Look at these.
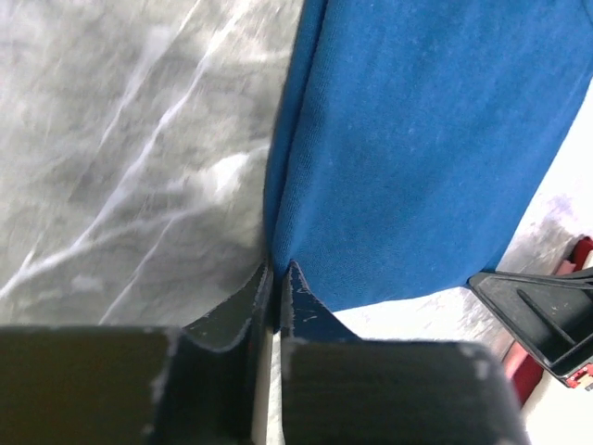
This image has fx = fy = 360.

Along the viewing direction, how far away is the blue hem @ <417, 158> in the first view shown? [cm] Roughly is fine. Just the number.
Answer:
18
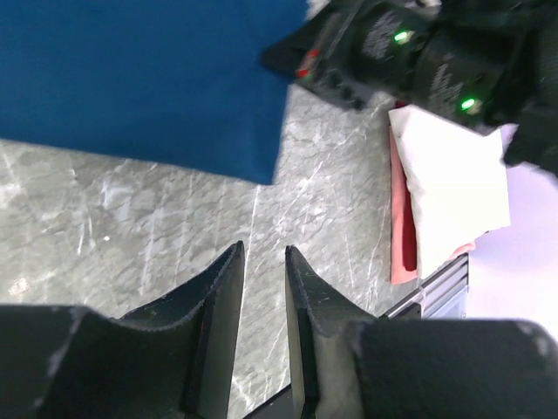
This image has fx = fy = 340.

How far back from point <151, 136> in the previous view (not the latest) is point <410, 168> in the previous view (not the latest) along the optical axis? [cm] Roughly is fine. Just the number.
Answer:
7
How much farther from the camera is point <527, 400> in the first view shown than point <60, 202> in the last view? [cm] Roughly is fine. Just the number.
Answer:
20
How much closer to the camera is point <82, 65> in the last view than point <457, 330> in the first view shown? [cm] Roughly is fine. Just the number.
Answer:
8
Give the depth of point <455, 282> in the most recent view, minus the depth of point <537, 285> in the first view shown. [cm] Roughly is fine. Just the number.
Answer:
42
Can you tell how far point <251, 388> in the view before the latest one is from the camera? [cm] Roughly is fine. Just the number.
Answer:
7
